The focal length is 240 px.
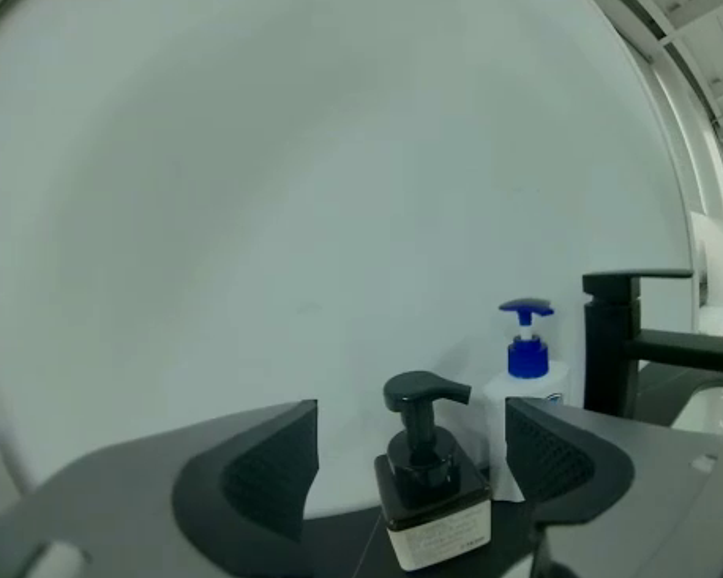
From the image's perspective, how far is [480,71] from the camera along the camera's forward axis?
0.183 meters

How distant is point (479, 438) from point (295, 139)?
0.994 feet

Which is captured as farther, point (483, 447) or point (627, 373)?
point (483, 447)

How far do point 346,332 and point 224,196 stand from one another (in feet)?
0.470

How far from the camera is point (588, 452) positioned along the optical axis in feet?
0.100

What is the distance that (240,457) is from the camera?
5.2 centimetres

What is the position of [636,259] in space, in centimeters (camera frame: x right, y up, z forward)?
(38.5, 4.4, 19.7)

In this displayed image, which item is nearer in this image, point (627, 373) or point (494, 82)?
point (627, 373)

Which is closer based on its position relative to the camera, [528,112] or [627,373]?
[627,373]

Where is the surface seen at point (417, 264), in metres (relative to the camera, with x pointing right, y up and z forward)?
(0.042, 0.019, 0.178)

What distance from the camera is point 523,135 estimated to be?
0.590ft

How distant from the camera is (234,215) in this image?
178 mm

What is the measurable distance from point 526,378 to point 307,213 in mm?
197

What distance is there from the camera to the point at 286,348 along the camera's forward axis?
17.6 cm

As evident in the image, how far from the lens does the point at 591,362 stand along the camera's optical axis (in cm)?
14.7

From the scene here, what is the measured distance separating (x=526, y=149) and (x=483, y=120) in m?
0.053

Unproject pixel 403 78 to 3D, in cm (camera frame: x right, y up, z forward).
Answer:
(2.9, 20.3, 18.2)

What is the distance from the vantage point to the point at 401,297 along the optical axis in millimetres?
177

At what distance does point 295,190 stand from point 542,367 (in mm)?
221

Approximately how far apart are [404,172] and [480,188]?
0.068 metres

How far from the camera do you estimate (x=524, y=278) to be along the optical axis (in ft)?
0.586
